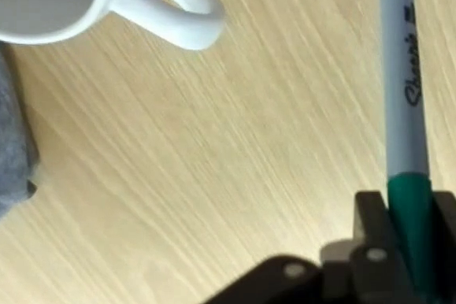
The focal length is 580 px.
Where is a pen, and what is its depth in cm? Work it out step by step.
Location: (410, 195)
Edges: (385, 120), (423, 117)
Size in the image = √((423 - 385)² + (120 - 117)²) = 38 px
Physical size ≈ 1.1 cm
Depth = focal length · physical size / size in the image = 580 · 1.1 / 38 = 16.8 cm
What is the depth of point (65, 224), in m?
0.427
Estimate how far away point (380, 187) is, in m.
0.409
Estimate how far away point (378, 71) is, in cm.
36.4
